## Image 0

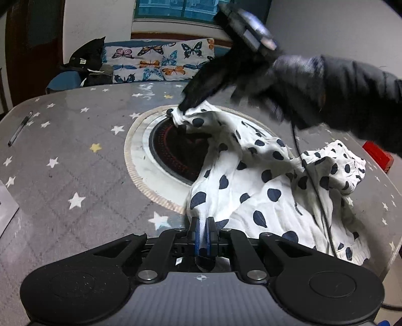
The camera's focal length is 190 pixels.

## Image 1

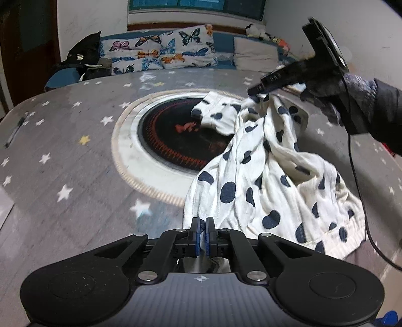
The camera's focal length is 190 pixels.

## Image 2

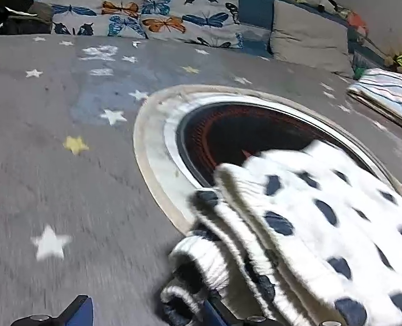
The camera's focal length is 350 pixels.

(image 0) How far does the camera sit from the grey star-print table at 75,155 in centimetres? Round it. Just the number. 25
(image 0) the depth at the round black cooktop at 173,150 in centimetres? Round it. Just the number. 30
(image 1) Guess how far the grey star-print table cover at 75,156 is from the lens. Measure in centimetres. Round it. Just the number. 23
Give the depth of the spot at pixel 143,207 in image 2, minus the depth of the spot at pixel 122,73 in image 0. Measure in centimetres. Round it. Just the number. -115
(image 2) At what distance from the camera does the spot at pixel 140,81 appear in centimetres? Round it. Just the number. 41
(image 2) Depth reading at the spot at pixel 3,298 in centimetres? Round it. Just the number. 15
